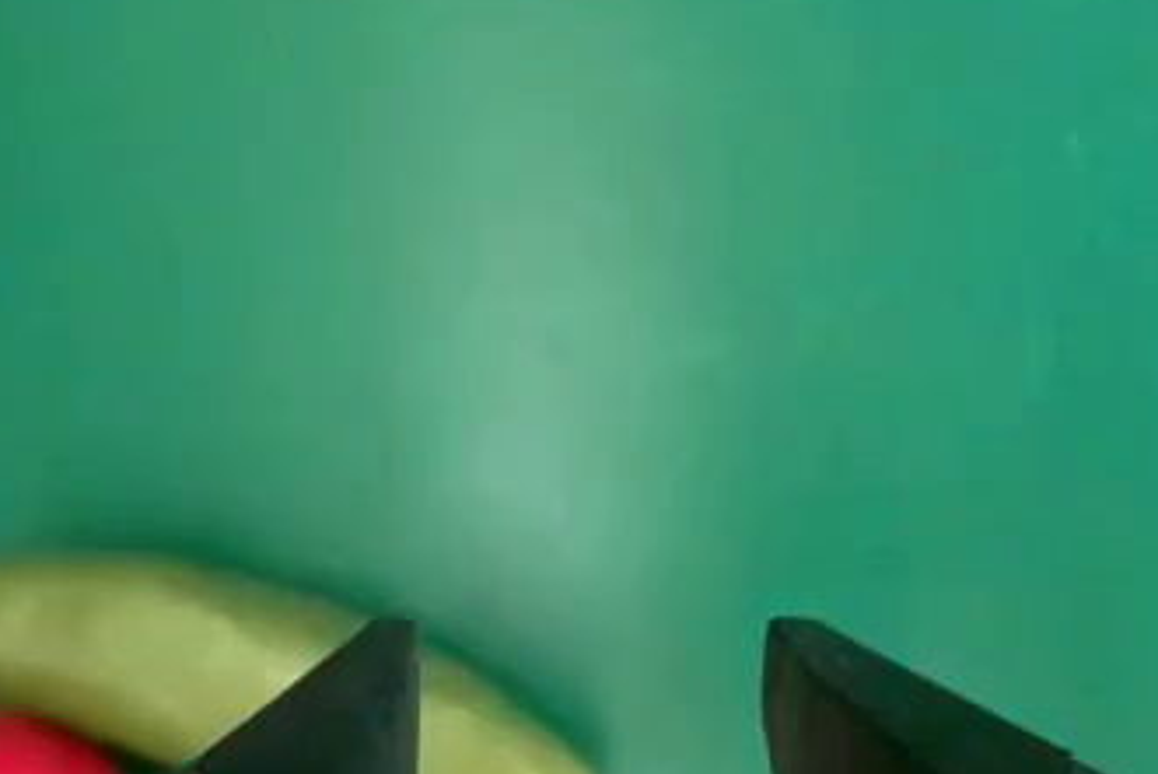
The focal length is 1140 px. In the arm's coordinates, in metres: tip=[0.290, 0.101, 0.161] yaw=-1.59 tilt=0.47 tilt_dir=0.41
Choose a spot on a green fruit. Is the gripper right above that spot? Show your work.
Green fruit: at (141, 649)
Where the gripper would land: (700, 608)
Error right in the picture ~ -0.118 m
Error up in the picture ~ -0.008 m
Picture right, in the arm's axes = (cos(yaw), sin(yaw)) = (cos(-1.59), sin(-1.59)) = (-0.019, -1.000)
Picture up, in the arm's axes = (-sin(yaw), cos(yaw)) = (1.000, -0.019)
Move = error right * picture right + error up * picture up = -0.118 * (-0.019, -1.000) + (-0.008) * (1.000, -0.019) = (-0.006, 0.118) m
Goal = tip + move = (0.290, 0.101) + (-0.006, 0.118) = (0.284, 0.219) m
Distance to move = sqrt((-0.006)**2 + 0.118**2) = 0.118 m
Lined up (within 0.02 m)? 0.118 >= 0.02, so no
